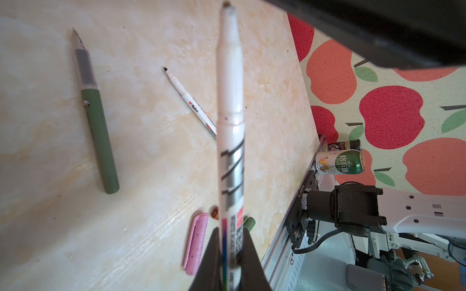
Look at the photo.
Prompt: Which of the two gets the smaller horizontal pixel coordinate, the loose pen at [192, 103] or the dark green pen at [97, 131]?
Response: The dark green pen.

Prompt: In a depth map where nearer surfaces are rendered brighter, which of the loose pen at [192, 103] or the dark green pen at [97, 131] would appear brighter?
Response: The dark green pen.

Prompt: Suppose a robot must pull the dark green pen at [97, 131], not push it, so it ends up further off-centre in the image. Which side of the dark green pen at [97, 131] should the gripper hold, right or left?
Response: Left.

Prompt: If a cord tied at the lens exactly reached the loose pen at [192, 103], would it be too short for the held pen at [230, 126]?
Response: No.

